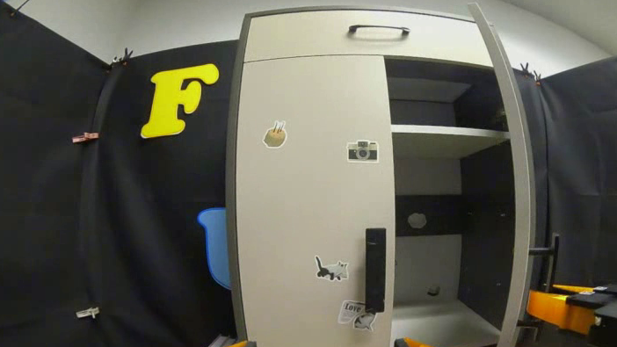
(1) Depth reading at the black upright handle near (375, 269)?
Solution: 0.368 m
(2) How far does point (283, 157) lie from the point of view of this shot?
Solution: 0.444 m
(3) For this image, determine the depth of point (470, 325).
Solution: 0.466 m
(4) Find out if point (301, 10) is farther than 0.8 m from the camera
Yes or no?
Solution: no
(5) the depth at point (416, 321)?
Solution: 0.542 m
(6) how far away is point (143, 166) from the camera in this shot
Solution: 0.886 m
